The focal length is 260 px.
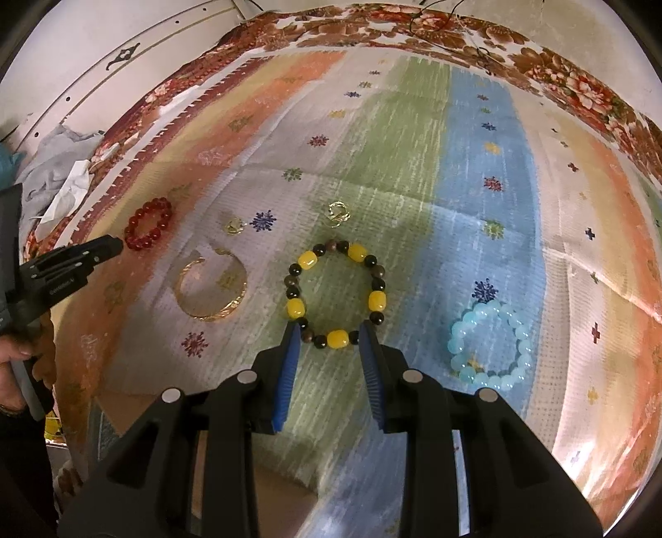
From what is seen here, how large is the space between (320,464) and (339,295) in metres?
0.12

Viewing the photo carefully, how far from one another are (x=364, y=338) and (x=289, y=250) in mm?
110

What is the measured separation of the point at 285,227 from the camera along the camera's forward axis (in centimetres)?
21.0

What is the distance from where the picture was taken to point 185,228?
0.737 ft

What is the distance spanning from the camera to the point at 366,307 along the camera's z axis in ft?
0.57

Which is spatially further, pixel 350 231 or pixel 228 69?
pixel 228 69

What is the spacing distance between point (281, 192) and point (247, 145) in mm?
106

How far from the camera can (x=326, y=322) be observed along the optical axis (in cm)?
17.3

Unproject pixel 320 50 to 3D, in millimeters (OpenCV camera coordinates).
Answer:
(-25, -498, 424)

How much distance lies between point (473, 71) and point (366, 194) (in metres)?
0.45

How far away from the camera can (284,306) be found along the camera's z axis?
181 millimetres

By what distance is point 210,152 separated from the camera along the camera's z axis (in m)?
0.28

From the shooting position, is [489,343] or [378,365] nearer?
[378,365]

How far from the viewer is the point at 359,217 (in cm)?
20.7

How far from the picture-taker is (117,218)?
25.3 cm

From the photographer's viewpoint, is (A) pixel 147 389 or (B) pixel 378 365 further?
(A) pixel 147 389

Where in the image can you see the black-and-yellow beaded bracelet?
(336,294)

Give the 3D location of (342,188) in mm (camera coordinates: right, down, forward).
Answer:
(10, -71, 222)
